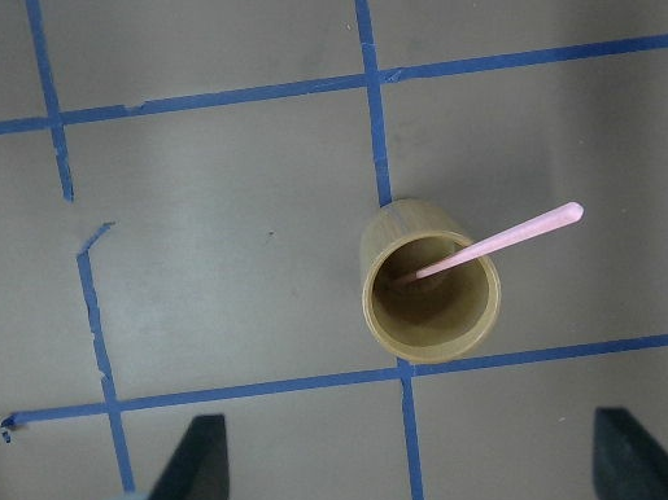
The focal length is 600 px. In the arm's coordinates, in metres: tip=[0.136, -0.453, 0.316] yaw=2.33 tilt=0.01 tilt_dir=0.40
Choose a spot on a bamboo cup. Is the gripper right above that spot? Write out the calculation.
Bamboo cup: at (429, 298)
Going straight down, the gripper lands at: (380, 238)
Error right in the image ≈ 0.036 m
Error up in the image ≈ -0.041 m
Image right, in the arm's axes = (cos(yaw), sin(yaw)) = (cos(2.33), sin(2.33)) = (-0.688, 0.725)
Image up, in the arm's axes = (-sin(yaw), cos(yaw)) = (-0.725, -0.688)
Move = error right * image right + error up * image up = 0.036 * (-0.688, 0.725) + (-0.041) * (-0.725, -0.688) = (0.005, 0.054) m
New position = tip + move = (0.136, -0.453) + (0.005, 0.054) = (0.141, -0.399) m
Distance to move = sqrt(0.005^2 + 0.054^2) = 0.054 m
Lined up (within 0.02 m)? 0.054 >= 0.02, so no
